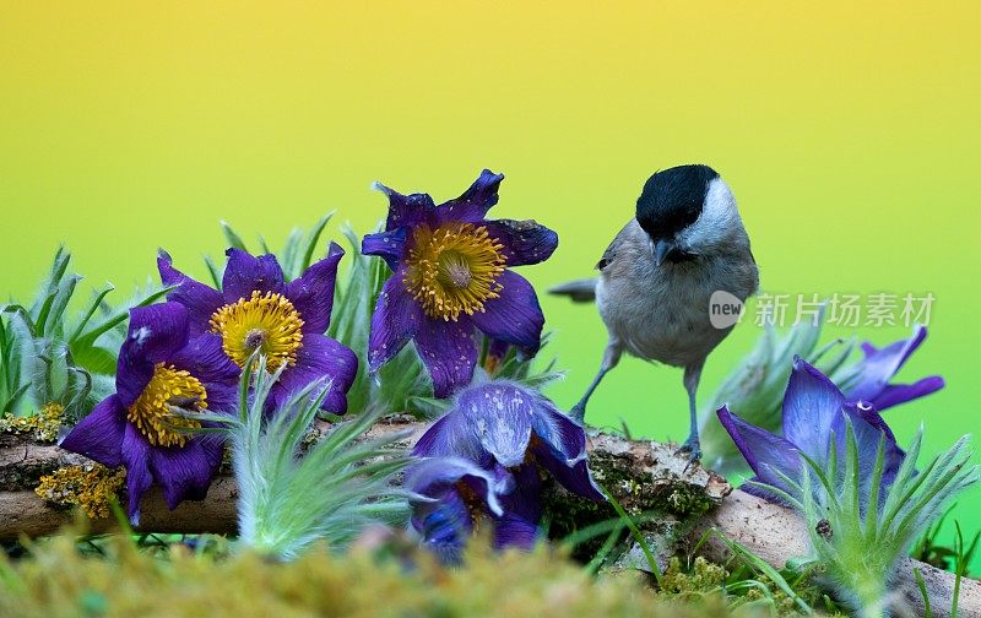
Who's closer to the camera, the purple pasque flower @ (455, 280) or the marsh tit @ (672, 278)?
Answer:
purple pasque flower
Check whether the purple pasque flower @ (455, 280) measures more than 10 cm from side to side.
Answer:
Nope
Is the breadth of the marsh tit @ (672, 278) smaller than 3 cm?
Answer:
Nope
